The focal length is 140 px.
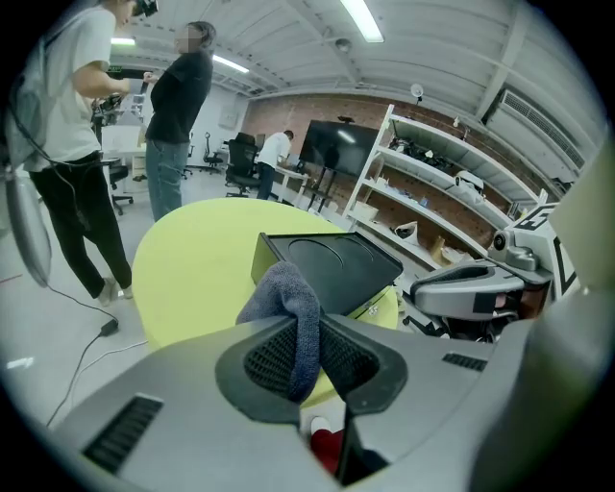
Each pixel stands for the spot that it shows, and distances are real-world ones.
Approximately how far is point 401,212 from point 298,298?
249.2 cm

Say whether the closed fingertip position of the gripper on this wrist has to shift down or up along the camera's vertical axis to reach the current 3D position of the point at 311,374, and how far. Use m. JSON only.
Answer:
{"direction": "down", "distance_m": 0.040}

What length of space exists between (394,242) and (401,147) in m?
1.405

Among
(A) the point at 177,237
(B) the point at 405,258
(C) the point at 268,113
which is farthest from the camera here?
(C) the point at 268,113

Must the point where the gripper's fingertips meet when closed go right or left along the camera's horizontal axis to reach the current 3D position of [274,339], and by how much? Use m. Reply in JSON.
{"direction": "left", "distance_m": 0.029}

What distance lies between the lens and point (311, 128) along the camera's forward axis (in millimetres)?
2117

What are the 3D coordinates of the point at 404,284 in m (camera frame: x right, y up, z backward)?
(1.214, -0.502, -1.625)

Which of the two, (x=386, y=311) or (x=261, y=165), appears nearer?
(x=386, y=311)

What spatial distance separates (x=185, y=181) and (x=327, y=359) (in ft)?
13.341

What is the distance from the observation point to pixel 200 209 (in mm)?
373

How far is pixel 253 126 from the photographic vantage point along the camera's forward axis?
3.620 metres

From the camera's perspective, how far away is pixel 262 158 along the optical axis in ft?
6.153

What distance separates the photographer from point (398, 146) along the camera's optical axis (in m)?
1.374

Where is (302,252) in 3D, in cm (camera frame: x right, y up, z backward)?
(-0.9, -1.0, -21.1)

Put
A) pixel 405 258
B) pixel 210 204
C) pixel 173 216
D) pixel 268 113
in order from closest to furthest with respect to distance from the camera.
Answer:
pixel 173 216
pixel 210 204
pixel 405 258
pixel 268 113

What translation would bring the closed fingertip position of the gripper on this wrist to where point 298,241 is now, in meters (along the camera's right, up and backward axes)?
(-0.024, 0.059, -0.124)

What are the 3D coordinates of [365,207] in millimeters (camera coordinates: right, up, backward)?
(729, 487, -1752)

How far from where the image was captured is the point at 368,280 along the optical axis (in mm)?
204

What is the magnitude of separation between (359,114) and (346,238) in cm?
300.5

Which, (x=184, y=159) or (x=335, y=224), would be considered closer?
(x=184, y=159)

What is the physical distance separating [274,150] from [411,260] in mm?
2705

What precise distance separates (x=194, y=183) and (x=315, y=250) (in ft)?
12.522

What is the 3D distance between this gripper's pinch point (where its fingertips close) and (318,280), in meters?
0.064

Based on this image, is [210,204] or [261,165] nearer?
[210,204]

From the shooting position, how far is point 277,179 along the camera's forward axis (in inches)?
134.65

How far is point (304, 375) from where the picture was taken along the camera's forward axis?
8.6cm

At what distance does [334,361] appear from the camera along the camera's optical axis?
0.083 m
